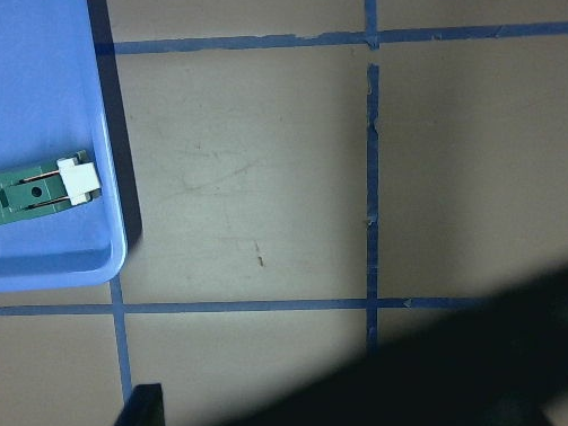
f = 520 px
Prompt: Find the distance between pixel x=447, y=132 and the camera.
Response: 44.6 centimetres.

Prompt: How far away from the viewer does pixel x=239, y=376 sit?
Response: 51.4 centimetres.

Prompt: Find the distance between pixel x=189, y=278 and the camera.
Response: 48.9 centimetres.

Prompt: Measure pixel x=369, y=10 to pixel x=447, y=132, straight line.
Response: 12.1 centimetres.

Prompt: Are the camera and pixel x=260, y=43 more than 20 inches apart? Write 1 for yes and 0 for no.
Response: 0

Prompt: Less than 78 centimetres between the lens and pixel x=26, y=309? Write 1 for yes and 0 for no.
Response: 1

